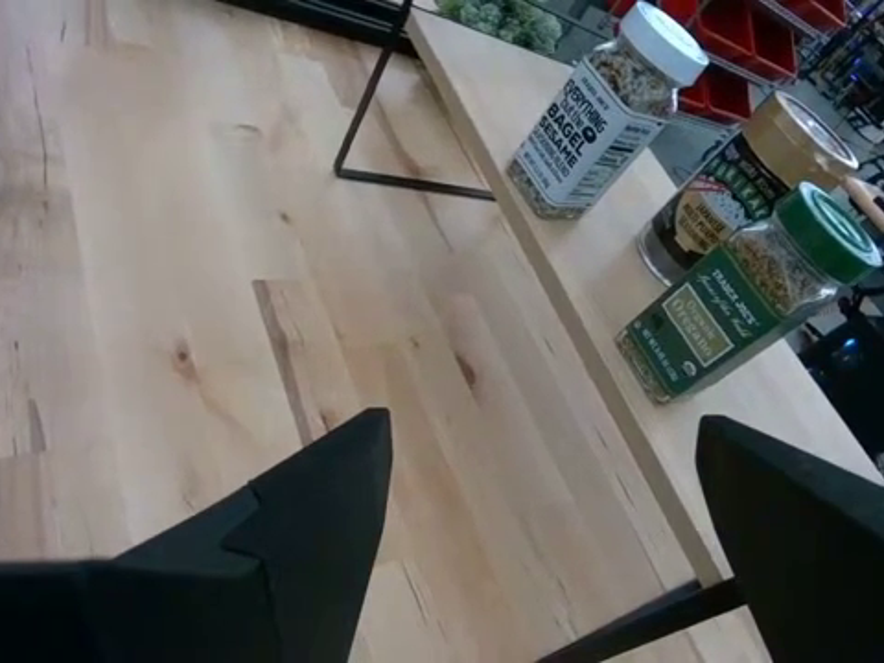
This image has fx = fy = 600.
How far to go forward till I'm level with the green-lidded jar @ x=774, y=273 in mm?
about 135 millimetres
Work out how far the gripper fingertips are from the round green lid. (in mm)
about 170 millimetres
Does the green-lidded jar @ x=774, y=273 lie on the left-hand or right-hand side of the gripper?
right
